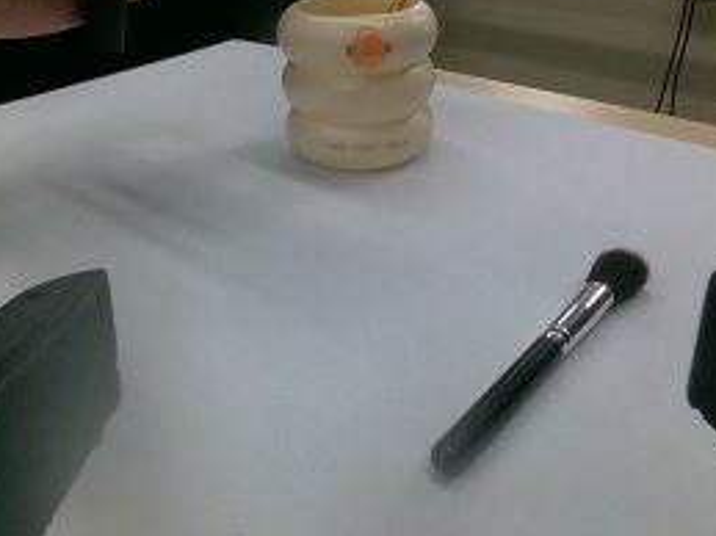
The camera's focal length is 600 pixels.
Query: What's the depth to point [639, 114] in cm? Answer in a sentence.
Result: Seen from the camera, point [639, 114] lies at a depth of 52.2cm.
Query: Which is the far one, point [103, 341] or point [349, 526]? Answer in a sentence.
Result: Comparing point [349, 526] and point [103, 341], the more distant object is point [349, 526].
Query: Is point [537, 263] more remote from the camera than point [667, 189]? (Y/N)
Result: N
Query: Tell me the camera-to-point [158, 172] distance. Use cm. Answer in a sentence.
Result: Point [158, 172] sits 40.7cm from the camera.
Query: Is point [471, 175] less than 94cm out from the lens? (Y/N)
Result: Y
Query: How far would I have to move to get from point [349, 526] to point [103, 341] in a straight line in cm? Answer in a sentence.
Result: The actual distance between point [349, 526] and point [103, 341] is close to 13.2cm.
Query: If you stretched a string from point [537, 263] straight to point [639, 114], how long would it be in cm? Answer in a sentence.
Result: The estimated distance from point [639, 114] to point [537, 263] is 29.9cm.
